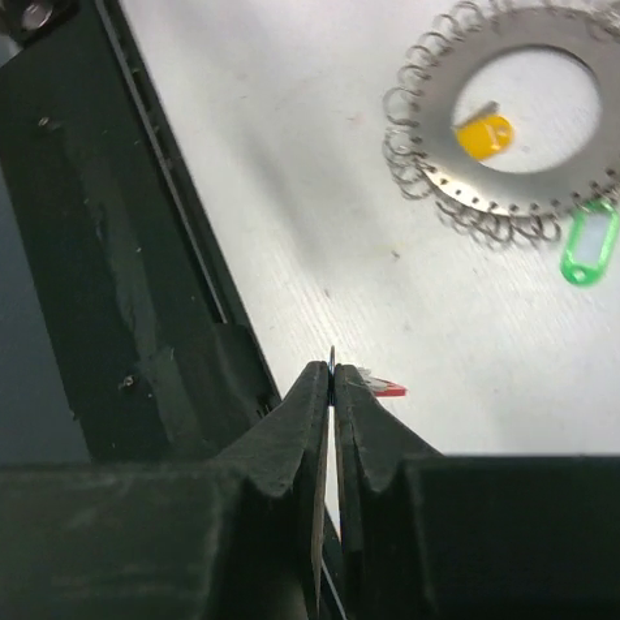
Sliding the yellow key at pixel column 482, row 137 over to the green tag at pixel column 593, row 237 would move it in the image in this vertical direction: down.
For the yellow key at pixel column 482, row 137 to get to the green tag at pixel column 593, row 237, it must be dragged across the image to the right.
